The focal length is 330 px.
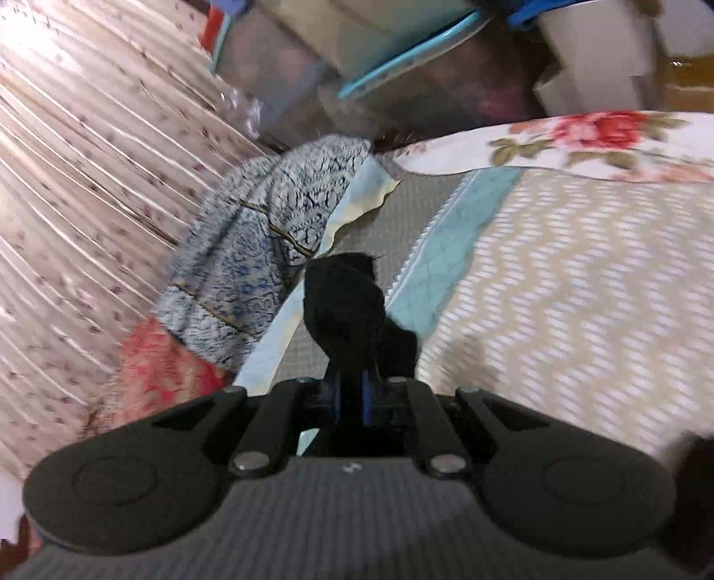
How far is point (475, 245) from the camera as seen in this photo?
315 mm

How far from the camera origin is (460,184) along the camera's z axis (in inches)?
15.32

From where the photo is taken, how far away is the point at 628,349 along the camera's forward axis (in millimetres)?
153

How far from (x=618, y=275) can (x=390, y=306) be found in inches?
9.52

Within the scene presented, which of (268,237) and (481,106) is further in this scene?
(268,237)

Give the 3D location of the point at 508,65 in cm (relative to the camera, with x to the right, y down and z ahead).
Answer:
(23.2, -32.4, 36.8)

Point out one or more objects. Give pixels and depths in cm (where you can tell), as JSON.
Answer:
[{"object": "black pants", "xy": [343, 303]}, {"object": "chevron sheet", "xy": [580, 290], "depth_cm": 20.2}]

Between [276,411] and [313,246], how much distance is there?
20.81 inches

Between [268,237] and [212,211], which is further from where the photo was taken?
[212,211]

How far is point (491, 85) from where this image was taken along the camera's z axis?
0.405 m

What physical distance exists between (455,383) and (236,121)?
1.170m

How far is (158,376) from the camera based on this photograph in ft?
1.801

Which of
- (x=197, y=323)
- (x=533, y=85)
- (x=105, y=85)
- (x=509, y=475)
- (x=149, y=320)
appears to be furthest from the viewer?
(x=105, y=85)

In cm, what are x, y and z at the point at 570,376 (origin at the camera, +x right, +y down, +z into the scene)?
(14.4, 5.8, 17.9)

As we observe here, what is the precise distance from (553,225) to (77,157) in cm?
135.1

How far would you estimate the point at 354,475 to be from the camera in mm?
53

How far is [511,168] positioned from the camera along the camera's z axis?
1.083 ft

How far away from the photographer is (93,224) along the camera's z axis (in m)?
0.915
